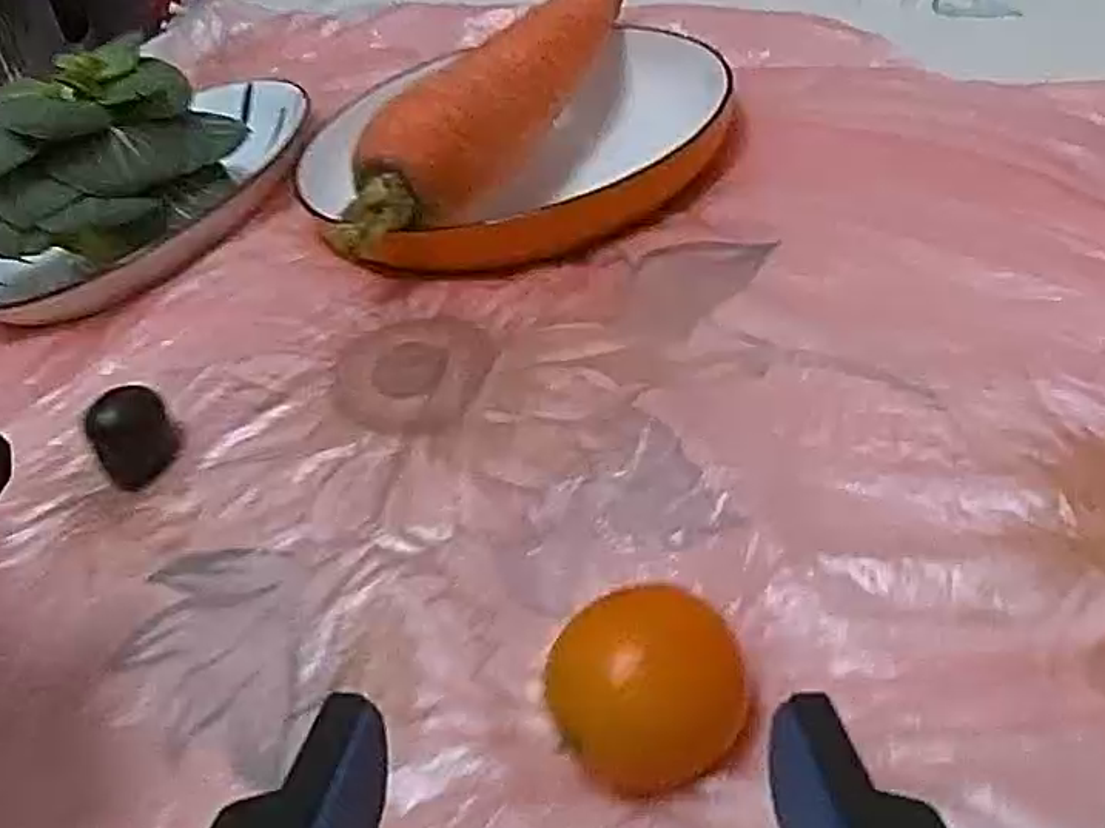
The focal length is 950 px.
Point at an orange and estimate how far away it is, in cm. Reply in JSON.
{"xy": [644, 686], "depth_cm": 16.2}
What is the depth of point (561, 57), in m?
0.344
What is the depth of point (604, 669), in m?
0.165
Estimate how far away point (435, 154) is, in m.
0.293
